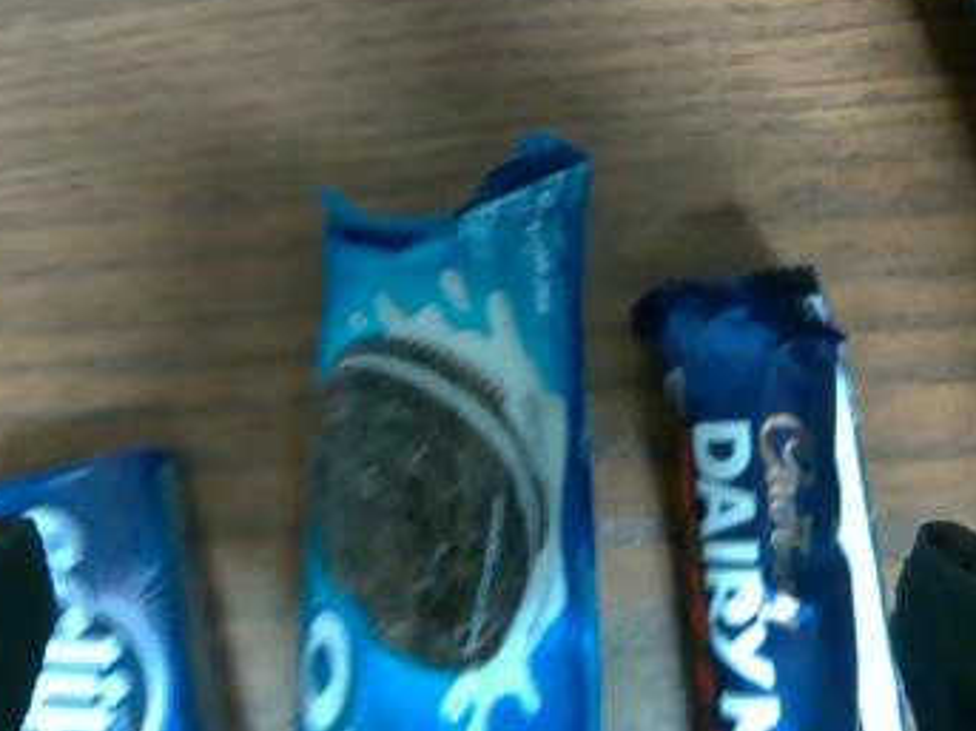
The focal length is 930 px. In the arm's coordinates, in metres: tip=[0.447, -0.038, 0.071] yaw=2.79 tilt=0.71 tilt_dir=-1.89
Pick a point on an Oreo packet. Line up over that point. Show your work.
Oreo packet: at (445, 499)
Going straight down, the gripper lands at: (464, 546)
Offset right in the picture: about -0.003 m
Offset up in the picture: about 0.006 m
Picture right, in the arm's axes = (cos(yaw), sin(yaw)) = (cos(2.79), sin(2.79)) = (-0.939, 0.344)
Picture up, in the arm's axes = (-sin(yaw), cos(yaw)) = (-0.344, -0.939)
Move = offset right * picture right + offset up * picture up = -0.003 * (-0.939, 0.344) + 0.006 * (-0.344, -0.939) = (0.001, -0.007) m
Target = tip + move = (0.447, -0.038) + (0.001, -0.007) = (0.448, -0.045) m
Distance to move = sqrt(0.001^2 + (-0.007)^2) = 0.007 m
Lined up to begin with (within 0.02 m)? 0.007 < 0.02, so yes
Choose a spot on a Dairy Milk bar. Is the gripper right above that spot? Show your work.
Dairy Milk bar: at (772, 527)
Going straight down, the gripper lands at: (464, 546)
Offset right in the picture: about 0.048 m
Offset up in the picture: about 0.002 m
Picture right, in the arm's axes = (cos(yaw), sin(yaw)) = (cos(2.79), sin(2.79)) = (-0.939, 0.344)
Picture up, in the arm's axes = (-sin(yaw), cos(yaw)) = (-0.344, -0.939)
Move = offset right * picture right + offset up * picture up = 0.048 * (-0.939, 0.344) + 0.002 * (-0.344, -0.939) = (-0.046, 0.015) m
Target = tip + move = (0.447, -0.038) + (-0.046, 0.015) = (0.401, -0.023) m
Distance to move = sqrt((-0.046)^2 + 0.015^2) = 0.048 m
Lined up (within 0.02 m)? 0.048 >= 0.02, so no
